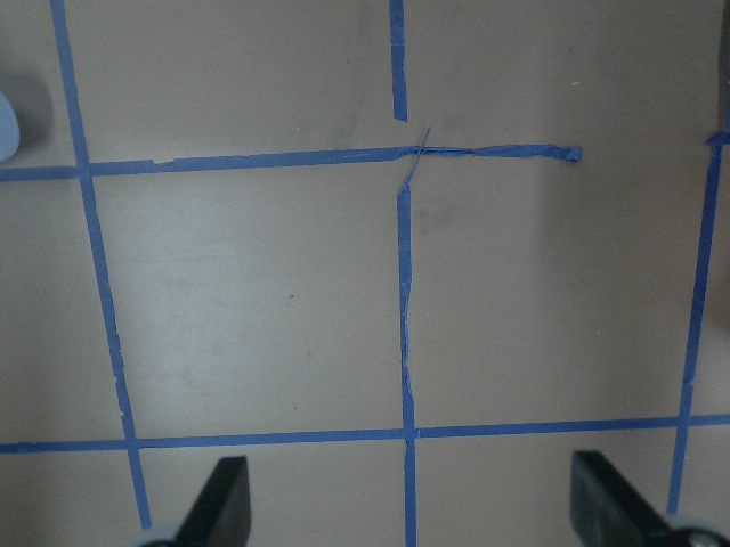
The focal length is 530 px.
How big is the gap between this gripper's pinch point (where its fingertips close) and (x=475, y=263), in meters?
0.280

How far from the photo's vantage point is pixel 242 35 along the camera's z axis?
0.377 meters

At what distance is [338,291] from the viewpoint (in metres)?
0.429

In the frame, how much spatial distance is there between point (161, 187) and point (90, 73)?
3.68 inches

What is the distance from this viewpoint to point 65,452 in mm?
474

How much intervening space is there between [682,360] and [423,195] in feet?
0.859

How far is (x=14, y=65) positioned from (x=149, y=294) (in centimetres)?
19.3

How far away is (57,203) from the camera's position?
1.349 ft

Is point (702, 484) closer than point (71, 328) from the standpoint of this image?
No

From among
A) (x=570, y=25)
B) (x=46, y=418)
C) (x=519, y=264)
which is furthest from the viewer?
(x=46, y=418)

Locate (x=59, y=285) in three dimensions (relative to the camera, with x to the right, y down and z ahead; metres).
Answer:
(-0.249, 0.008, 0.429)

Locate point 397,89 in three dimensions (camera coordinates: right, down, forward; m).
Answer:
(0.023, -0.136, 0.386)

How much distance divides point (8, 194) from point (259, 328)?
0.220 metres

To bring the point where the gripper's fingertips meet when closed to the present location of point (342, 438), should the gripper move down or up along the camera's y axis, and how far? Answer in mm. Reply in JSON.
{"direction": "down", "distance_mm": 86}

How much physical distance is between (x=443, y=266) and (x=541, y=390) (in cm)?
14.1

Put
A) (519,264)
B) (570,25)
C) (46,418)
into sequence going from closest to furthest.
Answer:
1. (570,25)
2. (519,264)
3. (46,418)

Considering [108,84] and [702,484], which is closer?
[108,84]

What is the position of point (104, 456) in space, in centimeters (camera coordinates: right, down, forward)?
(-23.5, 16.3, 47.4)

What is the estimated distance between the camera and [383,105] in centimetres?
38.9

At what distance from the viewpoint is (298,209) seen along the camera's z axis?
1.348 ft

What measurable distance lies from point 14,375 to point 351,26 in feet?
1.313

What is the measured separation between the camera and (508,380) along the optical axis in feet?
1.477

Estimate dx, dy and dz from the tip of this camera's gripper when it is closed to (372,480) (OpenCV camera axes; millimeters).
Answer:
(-7, 128, 319)

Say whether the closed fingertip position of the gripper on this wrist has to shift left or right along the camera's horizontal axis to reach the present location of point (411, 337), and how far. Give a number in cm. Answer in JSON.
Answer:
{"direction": "right", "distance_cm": 2.5}

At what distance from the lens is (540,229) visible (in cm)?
41.4

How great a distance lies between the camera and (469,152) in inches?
15.67

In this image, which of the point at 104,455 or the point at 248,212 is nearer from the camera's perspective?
the point at 248,212
